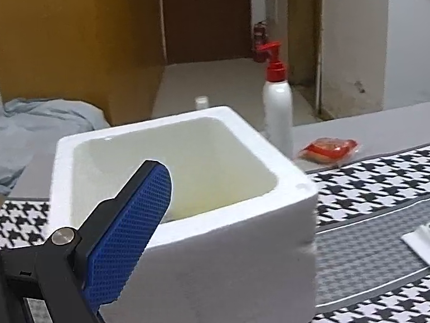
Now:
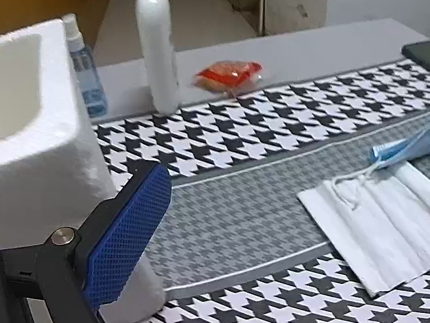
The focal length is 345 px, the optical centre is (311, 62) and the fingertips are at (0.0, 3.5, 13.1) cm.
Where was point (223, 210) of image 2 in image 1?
[348, 251]
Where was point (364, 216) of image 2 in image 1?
out of view
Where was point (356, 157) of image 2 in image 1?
out of view
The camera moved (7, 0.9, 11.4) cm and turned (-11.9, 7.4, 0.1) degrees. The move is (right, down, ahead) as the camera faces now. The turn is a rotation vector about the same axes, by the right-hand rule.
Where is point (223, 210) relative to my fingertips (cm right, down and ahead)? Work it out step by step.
Match in image 1: (348, 251)
Lens distortion: too large to triangulate
Depth by eye ≈ 26.9 cm
Right of the camera ≈ -7.6 cm
Down from the camera ≈ 12.7 cm
From the fingertips = (right, down, depth) - fingertips = (-7.6, 12.7, 26.9) - (0.0, 3.5, 13.1) = (-7.6, 9.2, 13.8) cm
Between the fingers? no
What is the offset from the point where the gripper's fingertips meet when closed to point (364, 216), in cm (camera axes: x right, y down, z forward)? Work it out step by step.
Match in image 1: out of view, so can't triangulate
Depth by eye ≈ 26.8 cm
Right of the camera ≈ 4.5 cm
Down from the camera ≈ 13.0 cm
From the fingertips = (right, down, depth) - fingertips = (4.5, 13.0, 26.8) - (0.0, 3.5, 13.1) = (4.5, 9.5, 13.7) cm
Between the fingers? no
